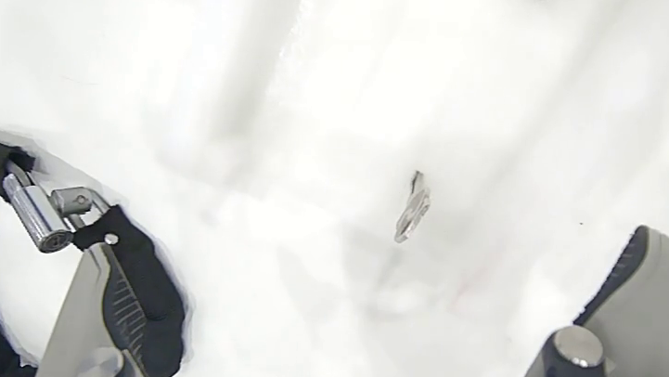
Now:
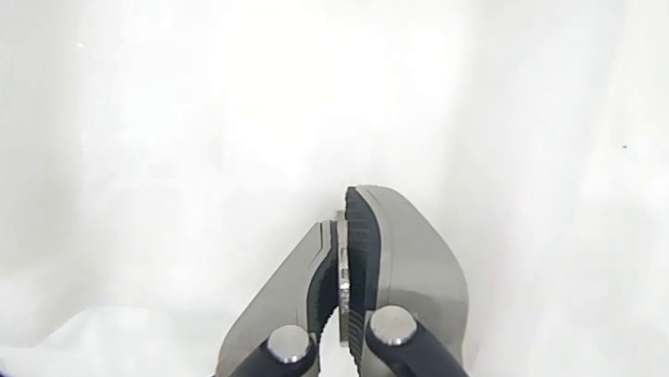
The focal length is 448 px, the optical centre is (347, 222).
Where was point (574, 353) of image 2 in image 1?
hidden
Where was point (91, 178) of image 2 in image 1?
[250, 83]
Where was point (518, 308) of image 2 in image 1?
[543, 305]
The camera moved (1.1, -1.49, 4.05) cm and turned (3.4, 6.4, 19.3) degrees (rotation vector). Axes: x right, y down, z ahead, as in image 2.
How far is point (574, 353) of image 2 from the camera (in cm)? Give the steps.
Match in image 1: hidden, so can't triangulate
Depth ≈ 22.3 cm
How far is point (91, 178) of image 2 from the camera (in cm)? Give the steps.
Match in image 1: (250, 83)
Lens distortion: small
Without the rotation = (250, 83) rotated by (-3.4, -6.4, -19.3) degrees = (161, 156)
Parallax in x = 161 − 91 = 70 px
Pixels from centre = 161 − 347 = -186 px
Depth = (focal length × move right − pixels from centre × move ahead) ÷ parallax = (448 × 1.1 − (-186) × 4.05) ÷ 70 = (492.8 − (-753.3)) ÷ 70 = 1246.1 ÷ 70 = 17.8 cm
